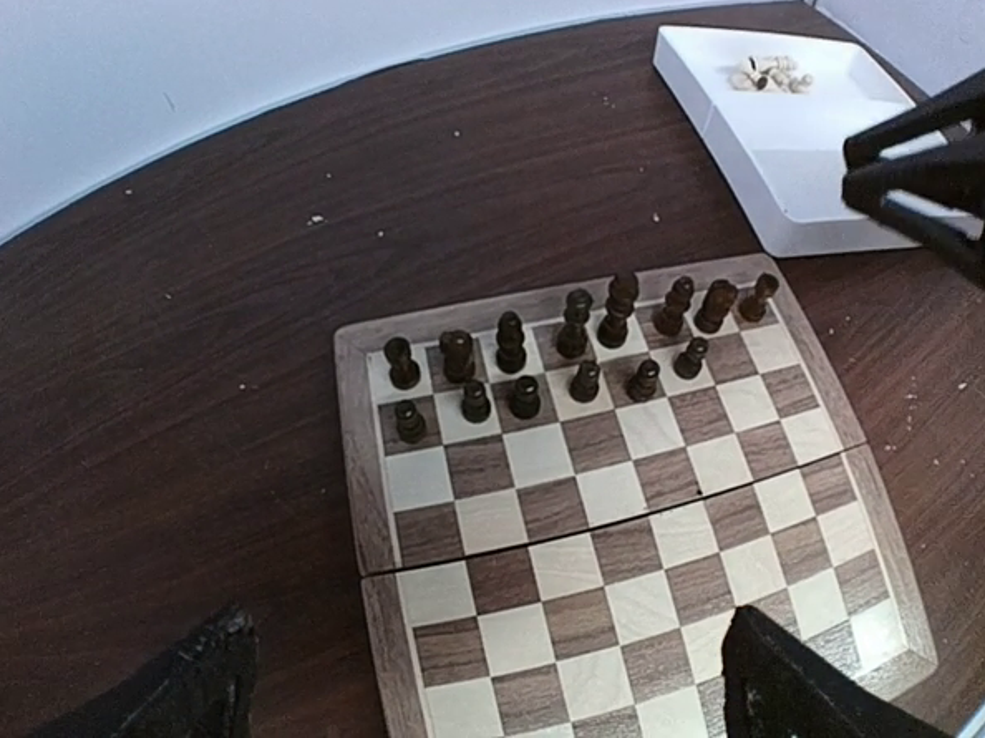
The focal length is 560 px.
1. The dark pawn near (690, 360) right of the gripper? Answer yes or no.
Yes
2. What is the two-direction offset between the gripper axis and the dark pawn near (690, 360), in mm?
107 to the right, 34 down
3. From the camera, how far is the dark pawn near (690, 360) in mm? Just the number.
288
